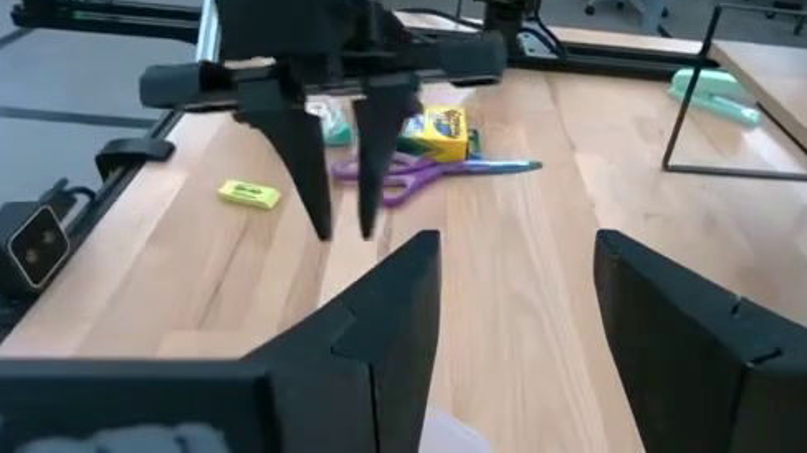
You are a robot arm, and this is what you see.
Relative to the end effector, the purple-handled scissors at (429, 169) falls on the left.
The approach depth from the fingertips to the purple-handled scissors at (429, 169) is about 14.9 inches.
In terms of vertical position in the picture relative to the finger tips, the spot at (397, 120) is further up.
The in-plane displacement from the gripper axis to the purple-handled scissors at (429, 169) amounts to 1.8 inches left and 5.3 inches down.
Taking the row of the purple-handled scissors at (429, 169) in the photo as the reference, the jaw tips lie below it.
